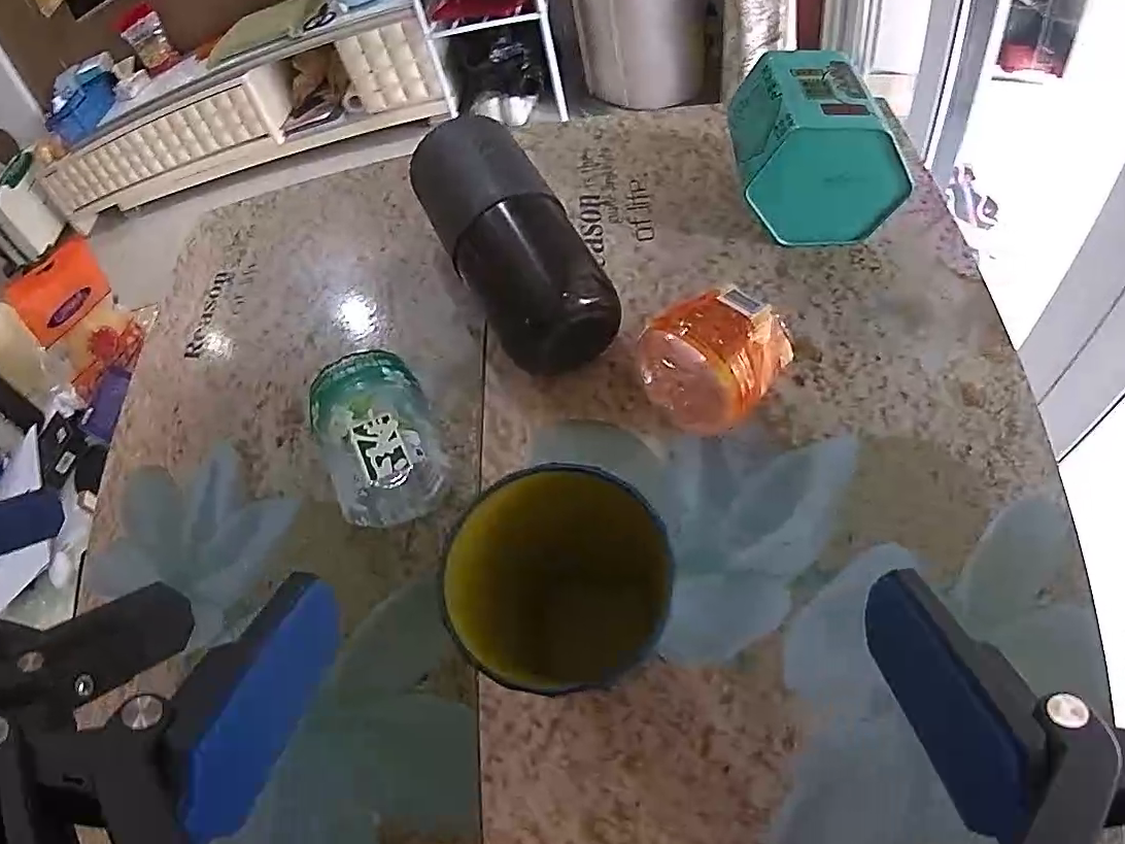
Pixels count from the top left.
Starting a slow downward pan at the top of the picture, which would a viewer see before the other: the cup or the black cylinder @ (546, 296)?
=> the black cylinder
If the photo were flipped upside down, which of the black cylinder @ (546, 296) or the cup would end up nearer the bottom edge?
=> the black cylinder
